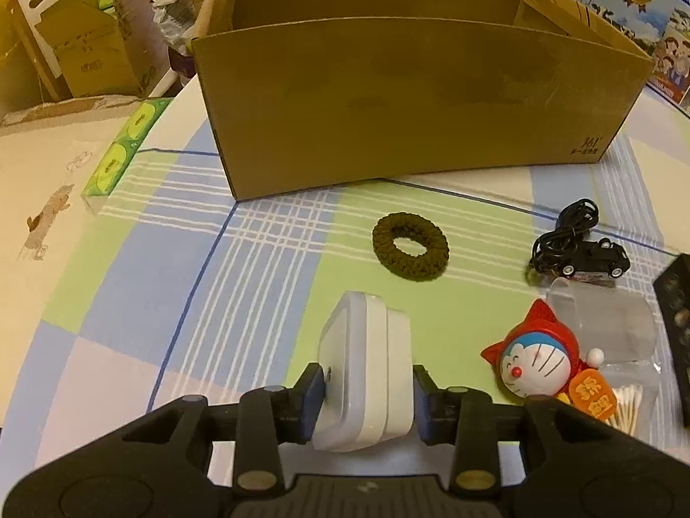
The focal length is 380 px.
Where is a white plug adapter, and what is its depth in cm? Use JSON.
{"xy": [361, 365], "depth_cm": 12.8}
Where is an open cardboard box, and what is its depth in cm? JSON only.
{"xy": [418, 99], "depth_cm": 20.6}
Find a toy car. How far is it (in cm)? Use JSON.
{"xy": [576, 254], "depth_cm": 22.8}
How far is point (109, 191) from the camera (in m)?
0.479
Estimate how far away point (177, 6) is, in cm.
67.5
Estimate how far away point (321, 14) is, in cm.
31.0
